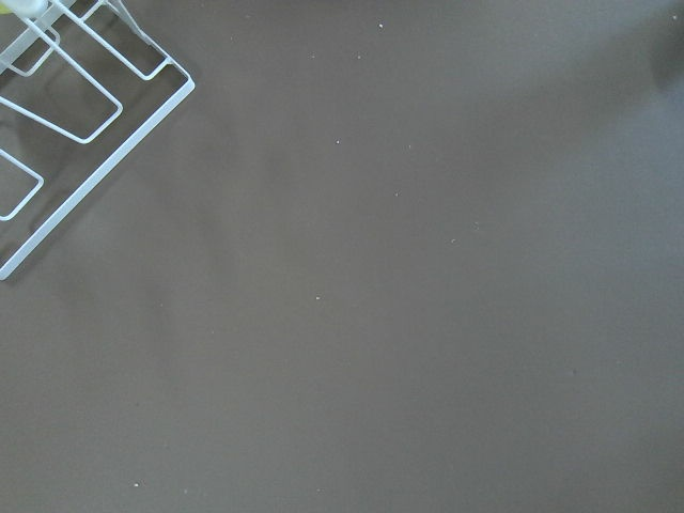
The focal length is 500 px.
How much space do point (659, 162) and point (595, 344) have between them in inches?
6.15

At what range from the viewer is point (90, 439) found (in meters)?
0.40

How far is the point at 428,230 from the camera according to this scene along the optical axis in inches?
15.90

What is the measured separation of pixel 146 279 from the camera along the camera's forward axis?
41.1 centimetres

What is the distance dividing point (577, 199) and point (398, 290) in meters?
0.16

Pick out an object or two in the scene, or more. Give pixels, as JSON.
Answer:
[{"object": "wire rack", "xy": [64, 118]}]

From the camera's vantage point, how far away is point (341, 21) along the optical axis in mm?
421

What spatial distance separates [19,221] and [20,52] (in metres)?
0.15

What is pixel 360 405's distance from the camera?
395 millimetres

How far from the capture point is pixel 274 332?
0.40 meters

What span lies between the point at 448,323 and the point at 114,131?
32.0cm

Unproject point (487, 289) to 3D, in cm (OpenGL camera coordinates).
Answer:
(11.6, -2.4, -39.8)

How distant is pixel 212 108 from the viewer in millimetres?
420

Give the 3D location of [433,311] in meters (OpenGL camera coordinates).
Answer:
(0.073, -0.042, -0.399)

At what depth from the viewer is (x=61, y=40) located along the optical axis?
0.42 m

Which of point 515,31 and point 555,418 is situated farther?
point 515,31
